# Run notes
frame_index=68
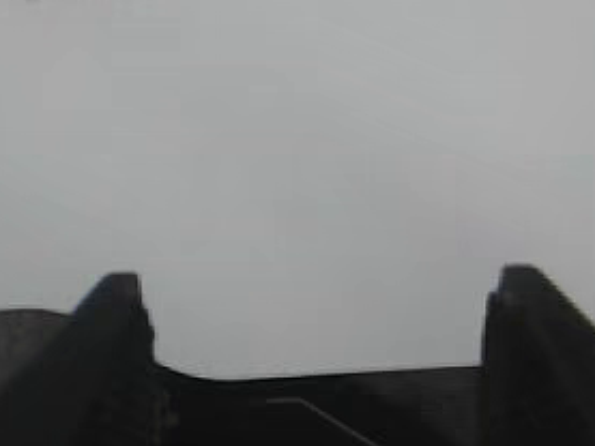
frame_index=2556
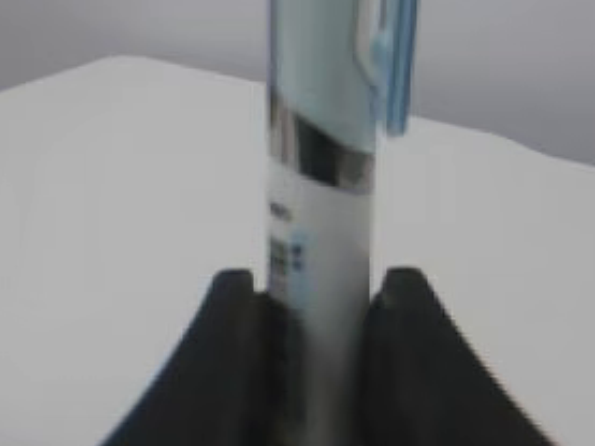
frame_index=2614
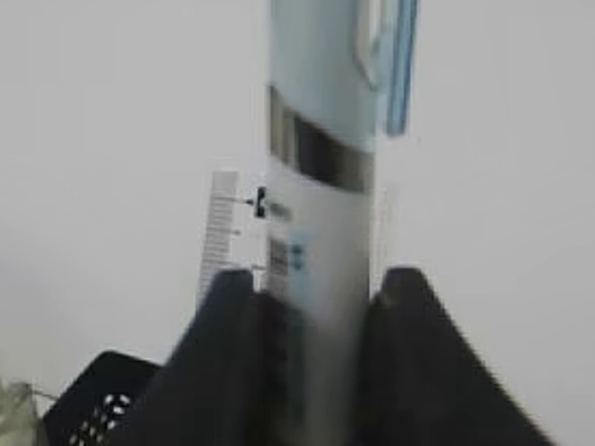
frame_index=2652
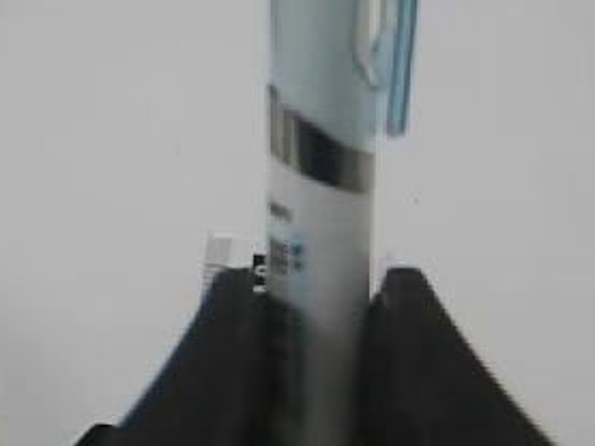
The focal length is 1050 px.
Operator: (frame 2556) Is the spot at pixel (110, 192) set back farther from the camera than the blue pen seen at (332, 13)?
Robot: yep
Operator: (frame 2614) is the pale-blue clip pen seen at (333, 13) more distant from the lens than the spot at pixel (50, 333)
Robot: nope
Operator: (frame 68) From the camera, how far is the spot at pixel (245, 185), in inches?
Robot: ~12.5 in
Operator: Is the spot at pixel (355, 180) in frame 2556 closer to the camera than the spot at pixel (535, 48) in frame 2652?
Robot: yep
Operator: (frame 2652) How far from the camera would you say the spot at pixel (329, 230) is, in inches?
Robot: ~4.2 in
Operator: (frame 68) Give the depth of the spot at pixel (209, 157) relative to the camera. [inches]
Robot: ~12.5 in
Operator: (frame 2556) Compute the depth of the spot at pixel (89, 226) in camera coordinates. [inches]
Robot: ~26.9 in
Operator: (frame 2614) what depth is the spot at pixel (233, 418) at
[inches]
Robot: ~3.5 in
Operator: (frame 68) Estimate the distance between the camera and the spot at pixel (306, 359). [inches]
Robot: ~12.3 in
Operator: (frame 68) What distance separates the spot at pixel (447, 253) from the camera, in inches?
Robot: ~12.0 in
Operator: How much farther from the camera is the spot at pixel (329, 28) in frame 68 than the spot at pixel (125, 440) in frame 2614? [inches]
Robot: 8.9 in
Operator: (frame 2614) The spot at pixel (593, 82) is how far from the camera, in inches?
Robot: ~19.5 in
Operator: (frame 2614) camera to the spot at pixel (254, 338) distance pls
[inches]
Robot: ~4.0 in
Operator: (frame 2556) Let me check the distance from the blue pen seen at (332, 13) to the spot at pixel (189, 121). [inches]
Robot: ~31.4 in
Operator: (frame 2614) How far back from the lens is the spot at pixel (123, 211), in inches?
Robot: ~16.6 in
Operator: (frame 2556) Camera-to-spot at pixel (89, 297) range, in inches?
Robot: ~23.6 in
